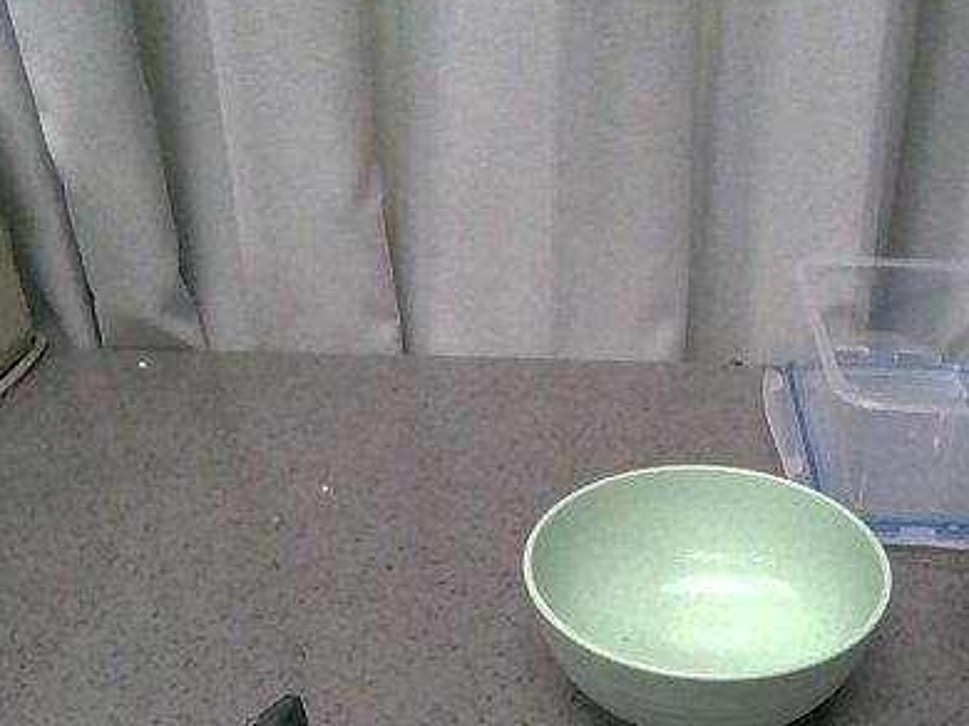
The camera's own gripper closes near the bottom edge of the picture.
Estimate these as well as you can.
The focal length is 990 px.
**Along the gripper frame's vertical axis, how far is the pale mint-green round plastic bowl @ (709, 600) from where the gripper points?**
down 18.6 centimeters

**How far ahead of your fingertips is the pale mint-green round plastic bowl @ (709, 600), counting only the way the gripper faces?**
27.9 centimeters

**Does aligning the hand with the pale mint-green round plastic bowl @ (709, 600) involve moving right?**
yes

